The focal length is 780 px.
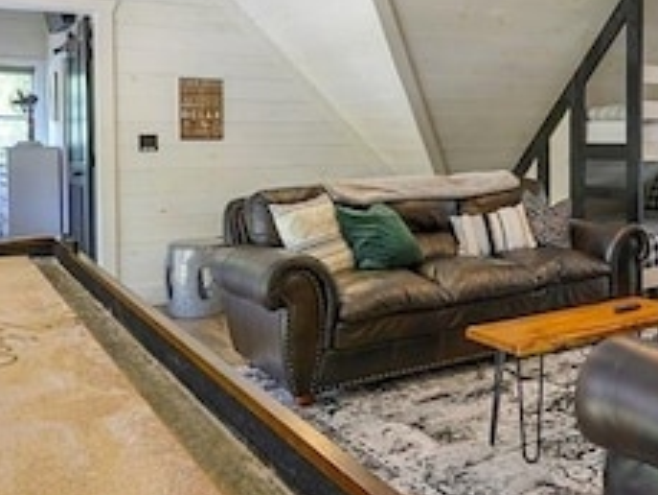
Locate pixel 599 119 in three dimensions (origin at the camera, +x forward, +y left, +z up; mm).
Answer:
(5074, -1860, 873)

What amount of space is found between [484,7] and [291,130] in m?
1.70

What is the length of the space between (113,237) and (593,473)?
3.33 m

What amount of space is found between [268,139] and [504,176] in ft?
5.45

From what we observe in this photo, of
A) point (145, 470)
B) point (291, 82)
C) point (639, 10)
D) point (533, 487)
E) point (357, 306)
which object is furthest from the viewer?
point (291, 82)

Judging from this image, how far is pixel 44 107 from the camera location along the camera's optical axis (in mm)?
7369

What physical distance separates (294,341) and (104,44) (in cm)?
246

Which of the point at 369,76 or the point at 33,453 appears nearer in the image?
the point at 33,453

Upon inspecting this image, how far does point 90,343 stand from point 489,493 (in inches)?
62.4

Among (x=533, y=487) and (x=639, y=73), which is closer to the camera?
(x=533, y=487)

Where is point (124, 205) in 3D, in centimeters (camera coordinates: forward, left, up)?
(503, 115, 28)

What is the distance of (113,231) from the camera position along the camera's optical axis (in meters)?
5.01

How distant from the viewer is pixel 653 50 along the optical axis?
16.8 feet

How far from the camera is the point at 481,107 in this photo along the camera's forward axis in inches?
203

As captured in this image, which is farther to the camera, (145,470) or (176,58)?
(176,58)

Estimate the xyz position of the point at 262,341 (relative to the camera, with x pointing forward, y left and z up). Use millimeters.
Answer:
(3634, 247, -382)

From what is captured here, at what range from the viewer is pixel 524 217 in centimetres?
431

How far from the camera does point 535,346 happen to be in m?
2.62

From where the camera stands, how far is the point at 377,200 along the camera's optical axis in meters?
4.10

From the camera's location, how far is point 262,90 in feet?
17.3

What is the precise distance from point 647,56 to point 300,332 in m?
3.35

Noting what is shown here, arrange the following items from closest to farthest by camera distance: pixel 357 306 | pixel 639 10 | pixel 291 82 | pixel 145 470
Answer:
1. pixel 145 470
2. pixel 357 306
3. pixel 639 10
4. pixel 291 82

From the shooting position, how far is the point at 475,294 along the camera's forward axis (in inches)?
145
